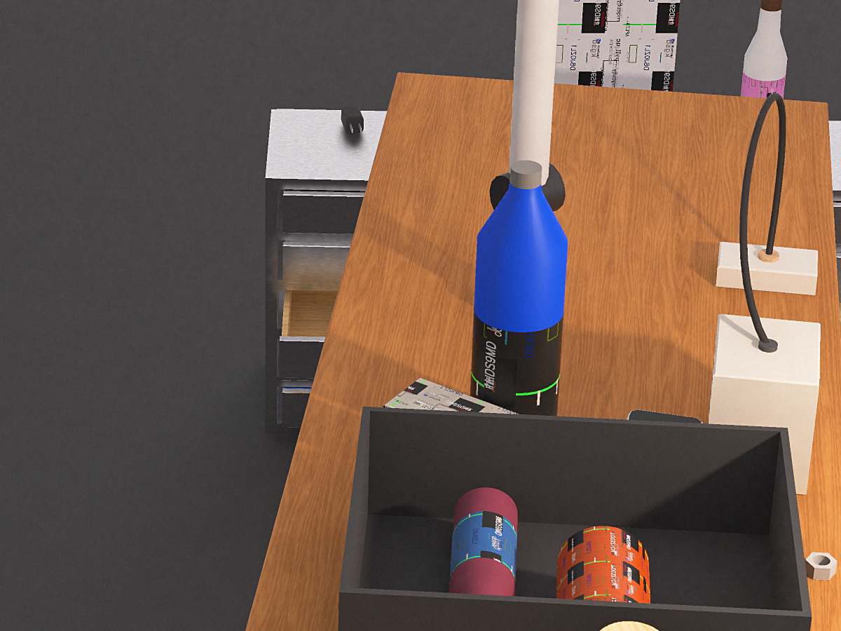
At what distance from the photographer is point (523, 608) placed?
230.3 centimetres

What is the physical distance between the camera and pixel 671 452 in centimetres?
256.3

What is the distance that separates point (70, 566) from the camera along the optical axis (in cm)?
367.0

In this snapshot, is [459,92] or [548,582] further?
[459,92]

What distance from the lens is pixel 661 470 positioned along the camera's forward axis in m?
2.574

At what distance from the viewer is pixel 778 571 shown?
8.219 ft

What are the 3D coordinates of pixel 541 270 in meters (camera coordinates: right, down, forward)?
(0.115, -0.043, 2.593)

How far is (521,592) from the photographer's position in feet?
8.239

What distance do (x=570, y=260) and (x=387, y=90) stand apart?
1.976m

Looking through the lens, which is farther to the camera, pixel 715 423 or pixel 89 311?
pixel 89 311

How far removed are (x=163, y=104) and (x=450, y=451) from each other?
245.8 centimetres

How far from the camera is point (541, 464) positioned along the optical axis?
2.577 metres

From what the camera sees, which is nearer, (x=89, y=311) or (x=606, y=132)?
(x=606, y=132)

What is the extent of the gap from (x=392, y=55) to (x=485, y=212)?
2.006m

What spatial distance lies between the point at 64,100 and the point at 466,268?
2029 mm

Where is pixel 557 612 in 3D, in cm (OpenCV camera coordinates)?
(11.6, 25.1, 230.3)

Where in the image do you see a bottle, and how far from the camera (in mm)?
(519, 299), 2605 mm

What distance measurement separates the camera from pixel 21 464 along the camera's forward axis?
3883mm
